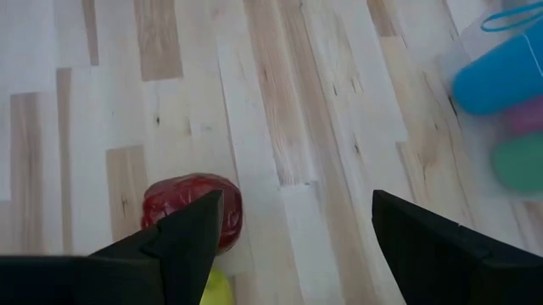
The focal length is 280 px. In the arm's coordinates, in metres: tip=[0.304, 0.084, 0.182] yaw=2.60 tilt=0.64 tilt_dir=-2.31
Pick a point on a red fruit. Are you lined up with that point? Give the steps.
Red fruit: pixel (172, 193)
Spot straight below the gripper: (255, 218)
Error right in the picture ≈ -0.076 m
Error up in the picture ≈ 0.018 m
Picture right, in the arm's axes = (cos(yaw), sin(yaw)) = (cos(2.60), sin(2.60)) = (-0.857, 0.516)
Picture up, in the arm's axes = (-sin(yaw), cos(yaw)) = (-0.516, -0.857)
Move = error right × picture right + error up × picture up = -0.076 × (-0.857, 0.516) + 0.018 × (-0.516, -0.857) = (0.056, -0.055) m
New position = tip + move = (0.304, 0.084) + (0.056, -0.055) = (0.360, 0.029) m
Distance to move = √(0.056² + (-0.055)²) = 0.078 m
Lined up (within 0.02 m)? 0.078 ≥ 0.02, so no
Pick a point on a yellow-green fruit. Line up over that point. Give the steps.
Yellow-green fruit: pixel (215, 283)
Spot straight below the gripper: (255, 218)
Error right in the picture ≈ -0.037 m
Error up in the picture ≈ -0.056 m
Picture right, in the arm's axes = (cos(yaw), sin(yaw)) = (cos(2.60), sin(2.60)) = (-0.857, 0.516)
Picture up, in the arm's axes = (-sin(yaw), cos(yaw)) = (-0.516, -0.857)
Move = error right × picture right + error up × picture up = -0.037 × (-0.857, 0.516) + (-0.056) × (-0.516, -0.857) = (0.061, 0.029) m
New position = tip + move = (0.304, 0.084) + (0.061, 0.029) = (0.365, 0.113) m
Distance to move = √(0.061² + 0.029²) = 0.068 m
Lined up to begin with (within 0.02 m)? 0.068 ≥ 0.02, so no
